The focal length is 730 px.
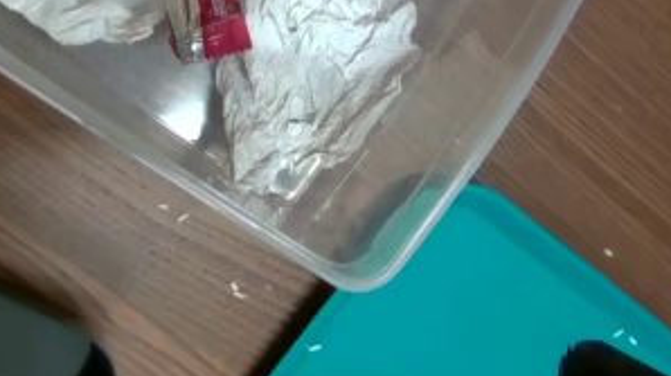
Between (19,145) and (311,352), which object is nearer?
(19,145)

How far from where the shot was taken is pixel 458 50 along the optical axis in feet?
1.183

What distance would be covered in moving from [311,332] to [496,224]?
11.9cm

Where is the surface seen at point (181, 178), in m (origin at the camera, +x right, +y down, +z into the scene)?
(-0.056, -0.003, 0.263)

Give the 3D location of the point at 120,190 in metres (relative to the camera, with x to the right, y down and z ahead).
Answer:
(-0.106, 0.002, 0.352)

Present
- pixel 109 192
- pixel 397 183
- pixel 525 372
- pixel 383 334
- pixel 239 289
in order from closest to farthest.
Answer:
pixel 397 183 → pixel 109 192 → pixel 239 289 → pixel 383 334 → pixel 525 372

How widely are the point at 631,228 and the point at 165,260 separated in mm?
274

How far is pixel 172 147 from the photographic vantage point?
35.2cm

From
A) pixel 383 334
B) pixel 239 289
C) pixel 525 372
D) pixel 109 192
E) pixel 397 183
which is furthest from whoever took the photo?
pixel 525 372

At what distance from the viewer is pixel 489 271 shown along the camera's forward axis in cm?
43.1

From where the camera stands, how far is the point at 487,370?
17.45 inches

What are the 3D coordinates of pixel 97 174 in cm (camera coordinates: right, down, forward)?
(-11.6, -0.6, 34.7)

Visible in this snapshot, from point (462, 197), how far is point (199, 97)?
6.05 inches

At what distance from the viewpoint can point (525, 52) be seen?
300 mm

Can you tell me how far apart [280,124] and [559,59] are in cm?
17.5

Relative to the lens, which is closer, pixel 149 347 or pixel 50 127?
pixel 50 127

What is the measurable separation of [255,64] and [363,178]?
0.241ft

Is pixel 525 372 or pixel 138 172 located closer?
pixel 138 172

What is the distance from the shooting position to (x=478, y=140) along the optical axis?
291mm

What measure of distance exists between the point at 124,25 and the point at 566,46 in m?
0.249

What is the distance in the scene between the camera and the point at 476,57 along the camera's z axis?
33.4 centimetres

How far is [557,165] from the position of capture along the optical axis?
1.441 feet

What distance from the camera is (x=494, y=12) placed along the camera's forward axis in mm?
352
